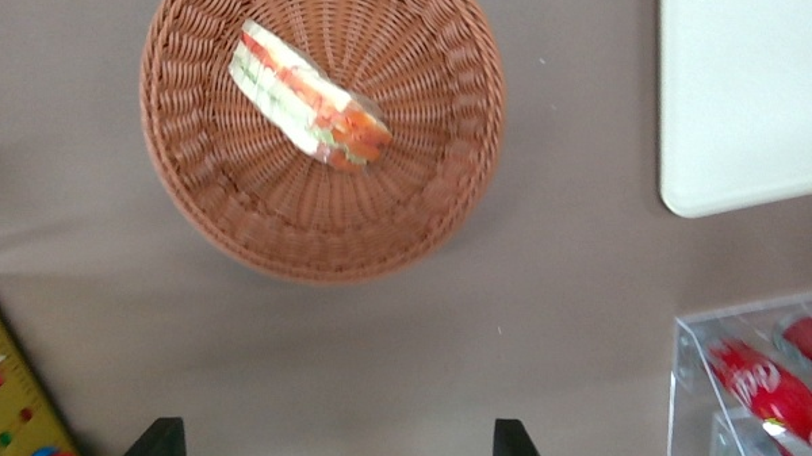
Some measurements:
| hand lateral shift for the sandwich at pixel (309, 100) | left: 1.5 inches |
| L/R offset from the fingertips to the round reddish-brown basket at pixel (217, 211) | left: 5.3 inches |
| fingertips to the round reddish-brown basket at pixel (217, 211) along approach axis | 12.4 inches |
| the sandwich at pixel (309, 100) approach depth from the gripper tips | 8.9 inches |
